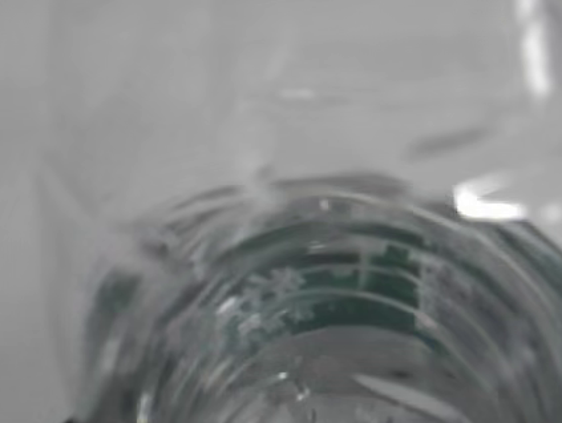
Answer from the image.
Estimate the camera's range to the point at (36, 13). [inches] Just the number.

14.9

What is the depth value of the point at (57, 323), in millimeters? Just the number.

203

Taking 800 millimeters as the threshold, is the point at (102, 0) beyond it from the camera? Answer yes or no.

no

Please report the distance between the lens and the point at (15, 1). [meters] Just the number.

0.394

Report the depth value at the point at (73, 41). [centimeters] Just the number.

35.3

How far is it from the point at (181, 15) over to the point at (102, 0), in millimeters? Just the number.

49

